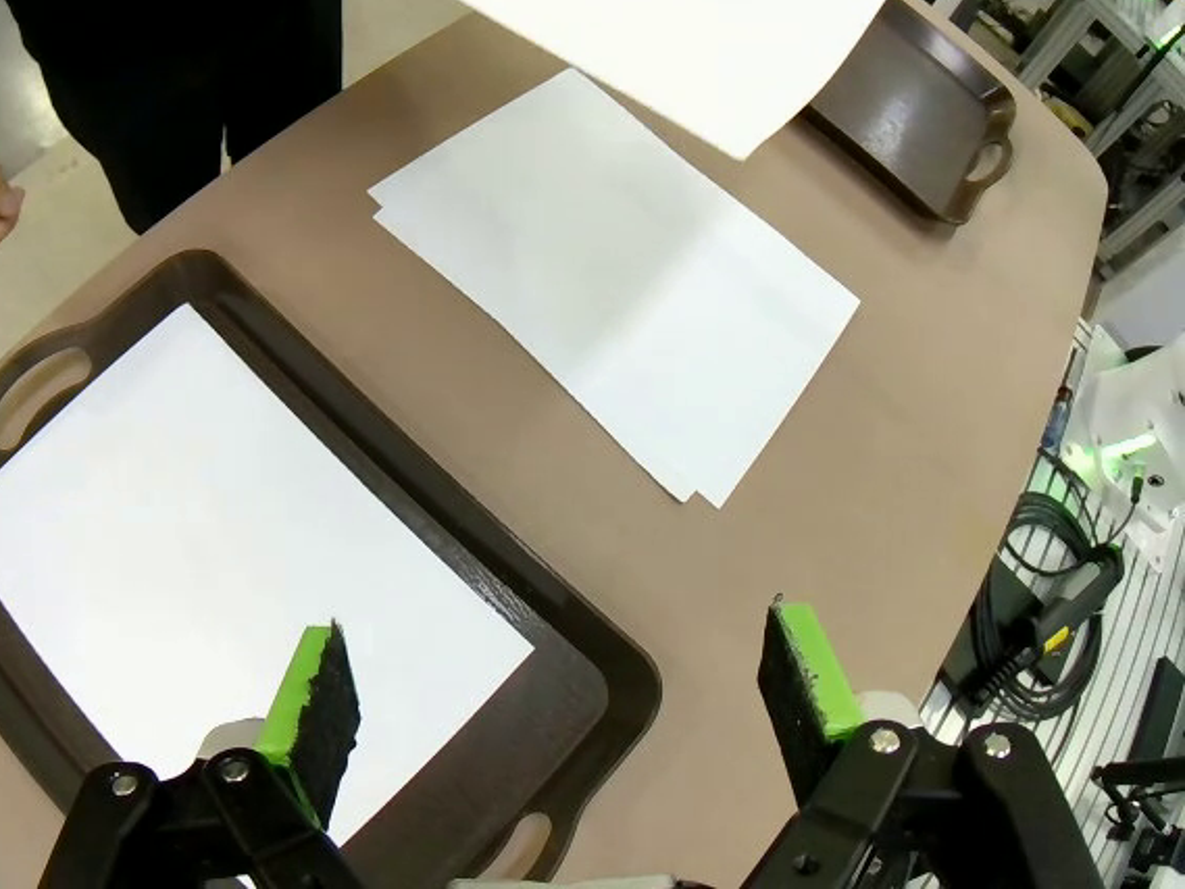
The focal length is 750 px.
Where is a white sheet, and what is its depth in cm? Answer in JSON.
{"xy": [665, 305], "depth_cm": 50.3}
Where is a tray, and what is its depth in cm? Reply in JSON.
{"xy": [548, 738], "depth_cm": 39.2}
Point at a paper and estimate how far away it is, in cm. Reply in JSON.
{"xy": [165, 540], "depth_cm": 39.1}
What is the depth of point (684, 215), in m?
0.534
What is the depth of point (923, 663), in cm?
45.3
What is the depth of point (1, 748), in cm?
32.9
